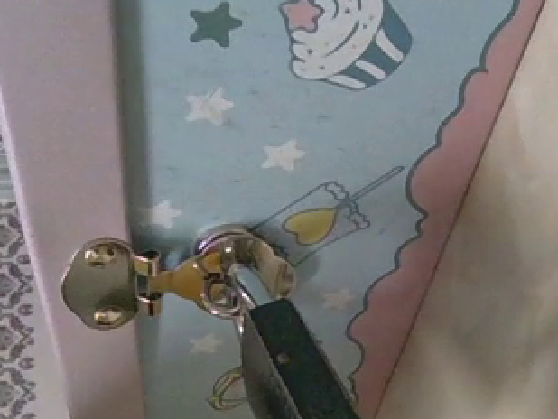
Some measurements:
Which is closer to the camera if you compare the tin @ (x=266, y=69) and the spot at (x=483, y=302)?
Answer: tin @ (x=266, y=69)
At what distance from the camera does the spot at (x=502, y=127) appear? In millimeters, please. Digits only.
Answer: 115
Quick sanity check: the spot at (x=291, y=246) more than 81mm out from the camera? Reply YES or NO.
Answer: YES
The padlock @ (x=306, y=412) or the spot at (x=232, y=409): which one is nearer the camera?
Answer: padlock @ (x=306, y=412)
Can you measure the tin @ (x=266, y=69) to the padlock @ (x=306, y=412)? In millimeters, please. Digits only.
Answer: 48
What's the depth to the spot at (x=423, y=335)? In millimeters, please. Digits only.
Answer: 153
